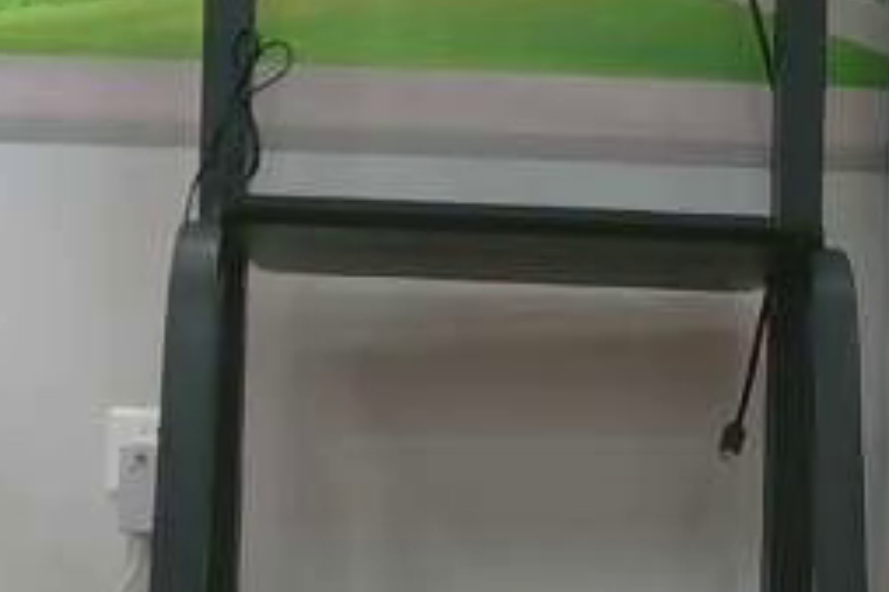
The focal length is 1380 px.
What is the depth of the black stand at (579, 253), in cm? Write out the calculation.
Actual size ≈ 54.4 cm
Edges: (176, 253), (838, 253)
Size in pixels = 838 - 176 = 662 px
Distance from the camera = focal length · actual size / size in pixels = 1380 · 54.4 / 662 = 113.4 cm
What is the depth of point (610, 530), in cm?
138.0
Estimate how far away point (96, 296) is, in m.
1.35
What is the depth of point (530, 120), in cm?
137.2
